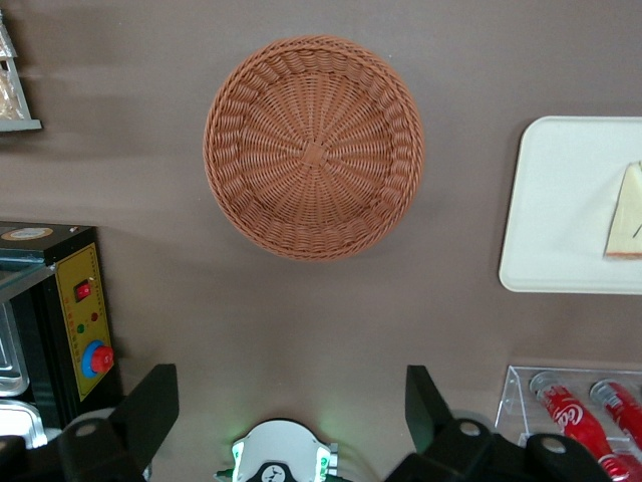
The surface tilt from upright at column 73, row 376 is 11 deg.
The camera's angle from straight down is 18 deg.
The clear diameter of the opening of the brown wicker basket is 27 cm.
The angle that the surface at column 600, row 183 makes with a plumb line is 90 deg.
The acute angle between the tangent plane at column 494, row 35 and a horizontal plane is 0 deg.
